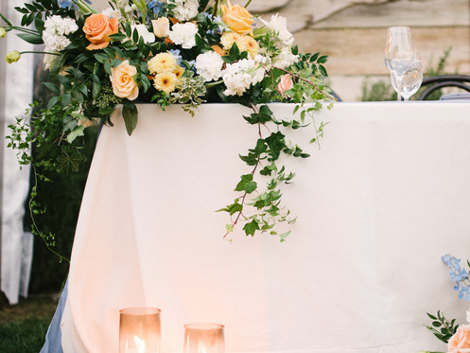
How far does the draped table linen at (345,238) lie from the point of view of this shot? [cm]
Around 229.3cm.
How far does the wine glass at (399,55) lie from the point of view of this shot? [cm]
Around 240.8cm.
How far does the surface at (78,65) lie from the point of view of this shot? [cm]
Around 222.4cm.
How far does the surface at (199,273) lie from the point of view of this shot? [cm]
Around 232.7cm.
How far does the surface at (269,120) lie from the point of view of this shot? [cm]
Around 223.6cm.
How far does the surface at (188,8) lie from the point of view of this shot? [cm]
Around 226.1cm.
